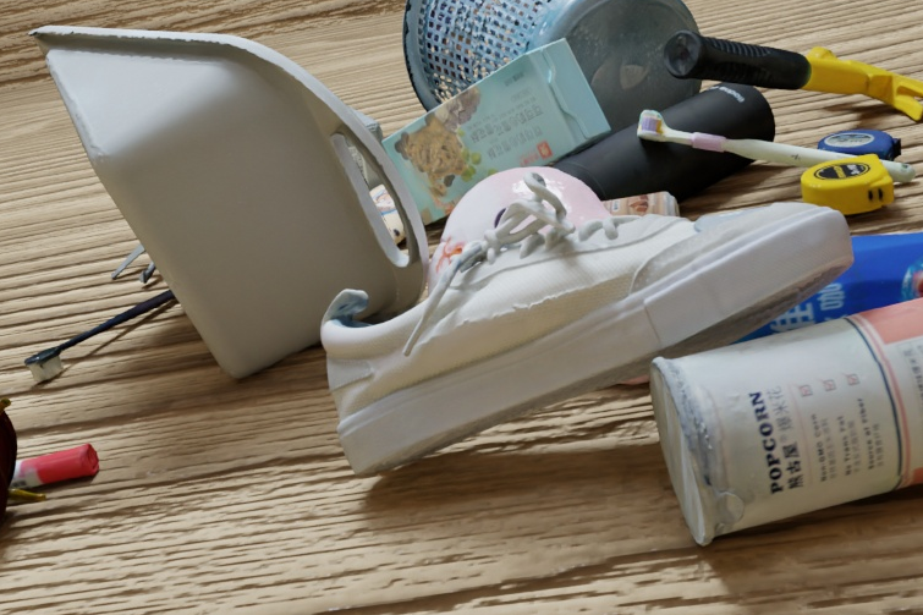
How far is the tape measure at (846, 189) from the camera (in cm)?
72.6
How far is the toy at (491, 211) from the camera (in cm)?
59.6
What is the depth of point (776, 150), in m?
0.75
